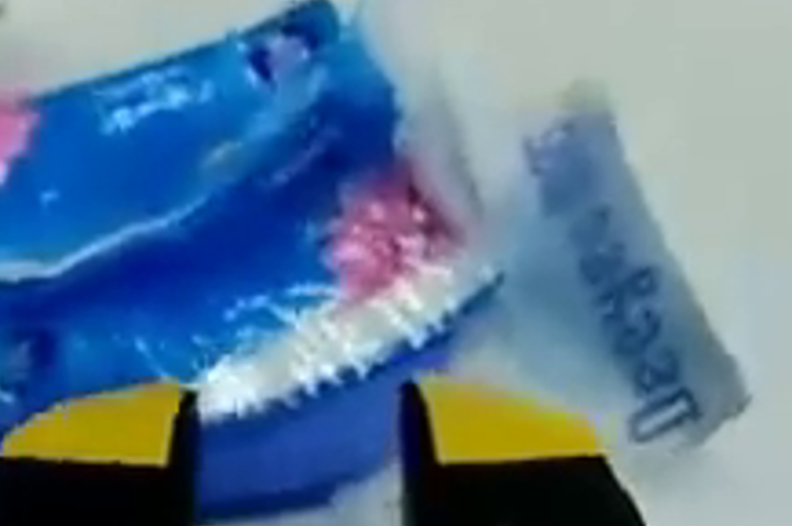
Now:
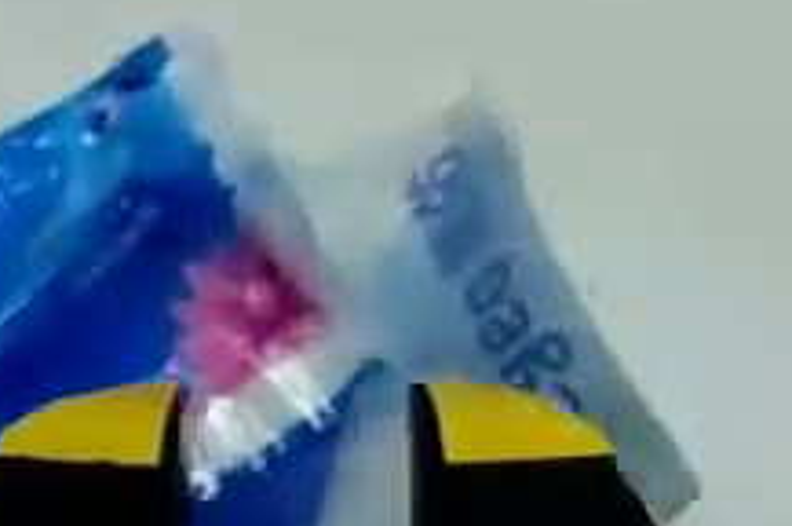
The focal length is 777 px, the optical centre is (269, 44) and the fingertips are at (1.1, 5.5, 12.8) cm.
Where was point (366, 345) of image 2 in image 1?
[489, 266]
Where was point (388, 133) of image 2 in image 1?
[507, 104]
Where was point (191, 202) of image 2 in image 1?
[363, 133]
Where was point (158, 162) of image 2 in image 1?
[350, 92]
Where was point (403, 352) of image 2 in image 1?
[514, 277]
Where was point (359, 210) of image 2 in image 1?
[491, 159]
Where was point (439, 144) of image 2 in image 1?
[555, 117]
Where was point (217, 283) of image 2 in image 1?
[366, 205]
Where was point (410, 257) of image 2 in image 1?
[526, 201]
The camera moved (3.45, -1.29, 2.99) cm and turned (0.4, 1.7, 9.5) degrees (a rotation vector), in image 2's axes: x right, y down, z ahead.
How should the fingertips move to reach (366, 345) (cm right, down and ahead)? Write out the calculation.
In image 1: (489, 266)
Lens distortion: too large to triangulate
Depth by eye ≈ 13.6 cm
Right of the camera ≈ 1.8 cm
Down from the camera ≈ 5.6 cm
Offset = (right, down, depth) − fingertips = (1.8, 5.6, 13.6) − (1.1, 5.5, 12.8) = (0.7, 0.1, 0.8) cm
Is that point where the fingertips would close? maybe
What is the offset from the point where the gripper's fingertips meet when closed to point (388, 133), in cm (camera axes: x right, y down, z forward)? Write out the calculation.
In image 1: (507, 104)
Lens distortion: too large to triangulate
Depth by eye ≈ 17.6 cm
Right of the camera = (x − centre x) × depth ÷ focal length = (388 − 269) × 17.6 ÷ 777 = 2.7 cm
Down from the camera = (y − centre y) × depth ÷ focal length = (133 − 44) × 17.6 ÷ 777 = 2.0 cm
Offset = (right, down, depth) − fingertips = (2.7, 2.0, 17.6) − (1.1, 5.5, 12.8) = (1.6, -3.5, 4.8) cm
Is that point where the fingertips would close? no
